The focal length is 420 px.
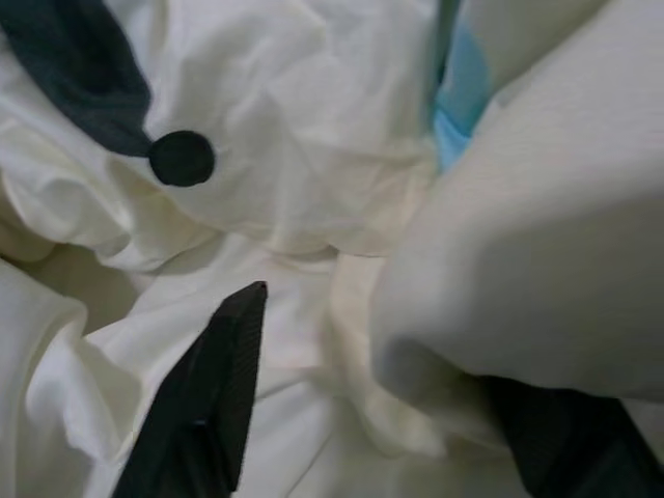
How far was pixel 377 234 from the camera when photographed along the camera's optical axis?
11.7 centimetres

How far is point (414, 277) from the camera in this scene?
0.230 feet

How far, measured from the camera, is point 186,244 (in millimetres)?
143

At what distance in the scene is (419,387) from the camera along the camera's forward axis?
83 millimetres

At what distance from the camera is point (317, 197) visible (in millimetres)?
115

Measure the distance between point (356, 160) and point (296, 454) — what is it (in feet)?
0.28

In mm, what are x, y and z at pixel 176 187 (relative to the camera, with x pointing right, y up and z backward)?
(-40, 14, -107)

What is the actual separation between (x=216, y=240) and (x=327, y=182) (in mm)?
57

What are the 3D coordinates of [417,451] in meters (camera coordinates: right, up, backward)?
(0.022, -0.053, -0.104)

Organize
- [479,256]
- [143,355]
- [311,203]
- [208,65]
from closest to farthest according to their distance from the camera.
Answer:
[479,256] < [208,65] < [311,203] < [143,355]

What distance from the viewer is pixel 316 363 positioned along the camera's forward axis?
0.13 m

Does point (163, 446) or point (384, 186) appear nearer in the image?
point (163, 446)

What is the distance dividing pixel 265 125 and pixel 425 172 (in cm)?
4.2

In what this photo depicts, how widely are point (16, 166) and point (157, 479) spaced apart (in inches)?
4.04

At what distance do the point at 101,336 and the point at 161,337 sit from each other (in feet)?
0.06

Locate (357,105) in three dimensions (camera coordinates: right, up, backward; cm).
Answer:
(0.6, 3.3, -9.9)

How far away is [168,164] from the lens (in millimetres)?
102

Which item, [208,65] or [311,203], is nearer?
[208,65]

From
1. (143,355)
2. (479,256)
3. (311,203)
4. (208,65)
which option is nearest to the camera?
(479,256)

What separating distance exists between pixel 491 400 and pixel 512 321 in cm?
2.8

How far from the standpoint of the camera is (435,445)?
10.2 cm

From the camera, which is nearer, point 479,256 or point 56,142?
point 479,256

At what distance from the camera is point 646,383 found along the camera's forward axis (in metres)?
0.06
